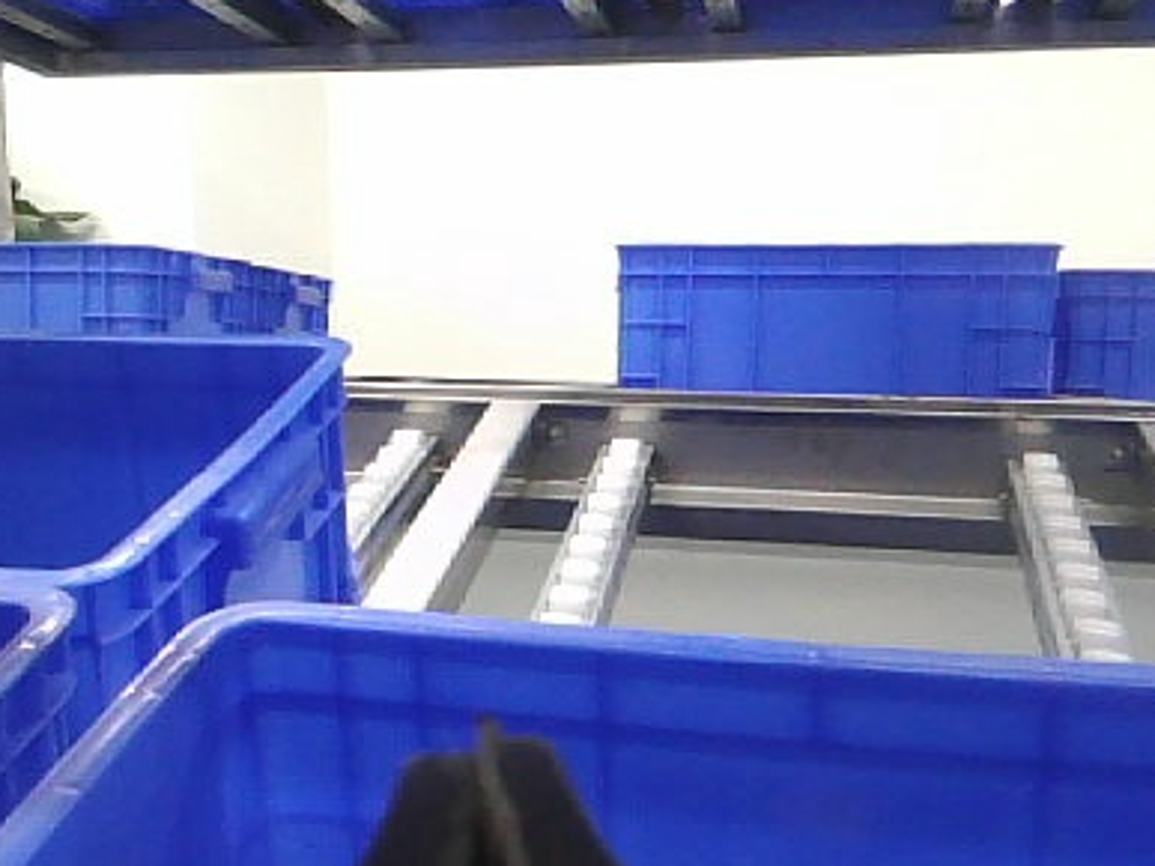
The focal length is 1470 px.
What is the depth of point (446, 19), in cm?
207.9
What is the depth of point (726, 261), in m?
1.489
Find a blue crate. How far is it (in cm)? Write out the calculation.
Pixel: (714, 318)
Endpoints: (622, 321), (1052, 321)
Size in pixels = 1052 - 622 = 430 px
Real size ≈ 41.3 cm
Distance = focal length · real size / size in pixels = 1470 · 41.3 / 430 = 141.2 cm
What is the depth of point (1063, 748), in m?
0.464
